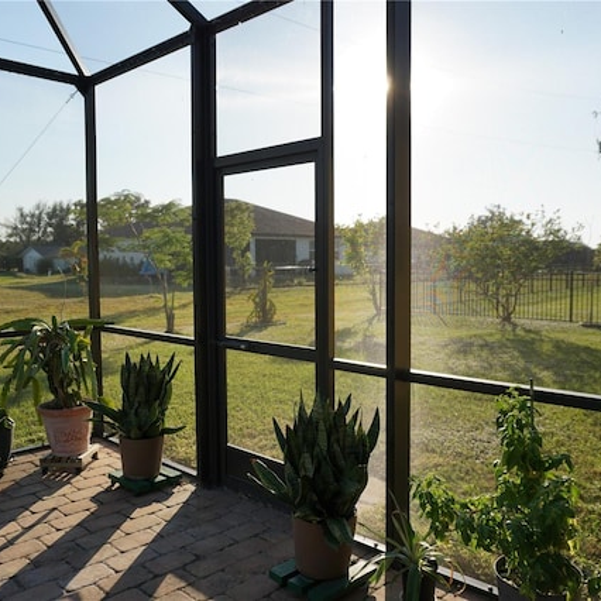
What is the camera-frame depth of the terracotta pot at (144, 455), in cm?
385.2
